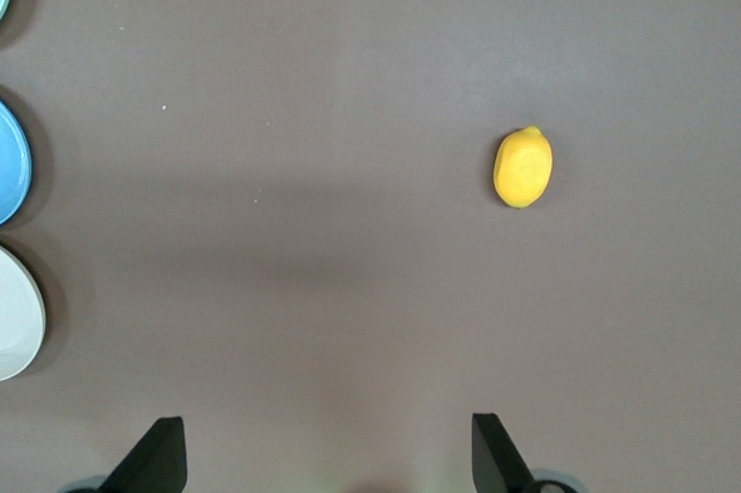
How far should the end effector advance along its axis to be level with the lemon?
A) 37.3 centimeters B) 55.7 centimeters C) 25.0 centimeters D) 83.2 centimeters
A
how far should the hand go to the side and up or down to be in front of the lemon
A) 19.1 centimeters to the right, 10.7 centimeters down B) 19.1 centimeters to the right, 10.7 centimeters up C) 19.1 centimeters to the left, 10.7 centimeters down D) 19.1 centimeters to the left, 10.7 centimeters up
B
